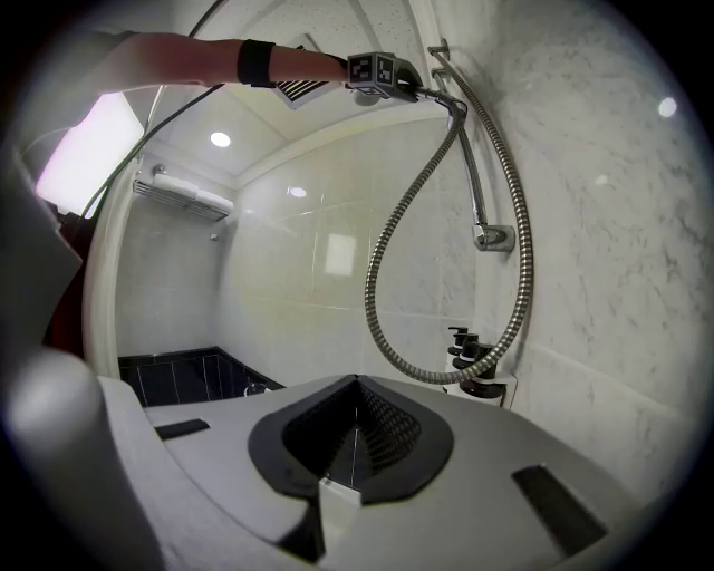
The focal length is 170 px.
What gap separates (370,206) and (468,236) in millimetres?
343

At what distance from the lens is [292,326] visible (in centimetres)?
67.9

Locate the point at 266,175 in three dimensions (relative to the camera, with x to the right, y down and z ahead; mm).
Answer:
(-597, -731, 881)

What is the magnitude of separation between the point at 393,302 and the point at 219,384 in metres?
1.451

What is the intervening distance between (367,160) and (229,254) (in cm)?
103.4

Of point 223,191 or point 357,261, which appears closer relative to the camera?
point 357,261

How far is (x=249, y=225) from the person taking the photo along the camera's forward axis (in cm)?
88.9

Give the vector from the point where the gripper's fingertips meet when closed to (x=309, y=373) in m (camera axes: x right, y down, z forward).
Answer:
(-0.194, 0.291, 0.526)

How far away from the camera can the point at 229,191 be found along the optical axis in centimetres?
99.7

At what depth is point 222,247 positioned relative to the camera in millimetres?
1024

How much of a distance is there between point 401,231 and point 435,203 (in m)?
0.148

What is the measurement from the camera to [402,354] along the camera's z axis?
1.628ft

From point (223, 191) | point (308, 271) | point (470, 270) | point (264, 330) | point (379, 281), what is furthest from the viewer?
point (223, 191)

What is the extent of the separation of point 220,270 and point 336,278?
101.0cm

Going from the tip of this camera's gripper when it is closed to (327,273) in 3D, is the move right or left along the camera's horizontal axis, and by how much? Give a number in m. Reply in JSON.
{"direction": "left", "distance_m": 0.111}

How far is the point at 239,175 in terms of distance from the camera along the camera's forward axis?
947 millimetres

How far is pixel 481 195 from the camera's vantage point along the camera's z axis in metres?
0.225

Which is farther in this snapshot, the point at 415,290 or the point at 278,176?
the point at 278,176

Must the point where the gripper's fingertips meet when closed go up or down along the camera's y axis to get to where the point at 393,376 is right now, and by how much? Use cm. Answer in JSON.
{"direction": "down", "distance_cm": 22.8}

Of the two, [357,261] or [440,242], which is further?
[357,261]

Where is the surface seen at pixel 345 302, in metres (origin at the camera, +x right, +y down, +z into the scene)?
(-0.047, 0.048, 0.586)

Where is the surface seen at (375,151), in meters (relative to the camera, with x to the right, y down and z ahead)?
(0.069, -0.574, 0.582)

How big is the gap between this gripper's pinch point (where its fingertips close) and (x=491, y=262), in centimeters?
36.1

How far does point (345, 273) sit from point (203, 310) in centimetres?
111.6

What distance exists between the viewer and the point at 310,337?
25.11 inches

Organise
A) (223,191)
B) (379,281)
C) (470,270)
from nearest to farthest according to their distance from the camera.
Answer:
(470,270)
(379,281)
(223,191)

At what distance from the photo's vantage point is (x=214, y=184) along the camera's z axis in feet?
2.903
